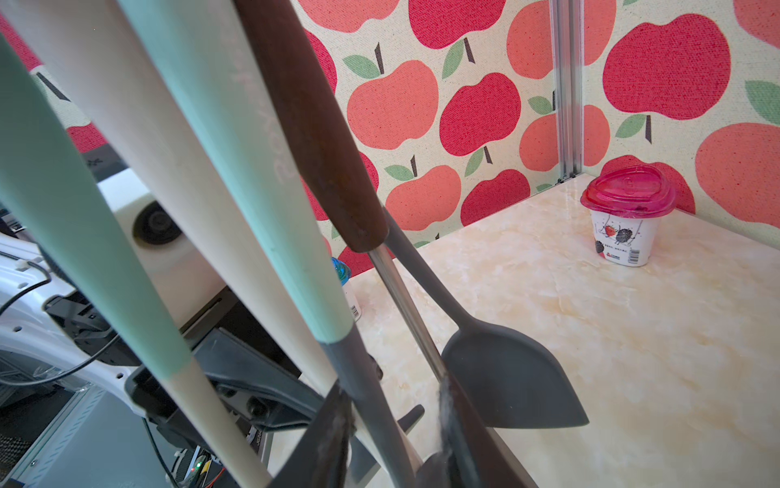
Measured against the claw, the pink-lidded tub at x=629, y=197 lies right.
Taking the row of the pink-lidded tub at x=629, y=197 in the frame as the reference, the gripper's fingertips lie below it.
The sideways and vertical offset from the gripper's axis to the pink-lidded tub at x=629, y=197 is 11.8 in right and 1.1 in down.
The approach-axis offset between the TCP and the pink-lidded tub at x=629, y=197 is 10.6 in.
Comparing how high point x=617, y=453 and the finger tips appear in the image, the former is lower.
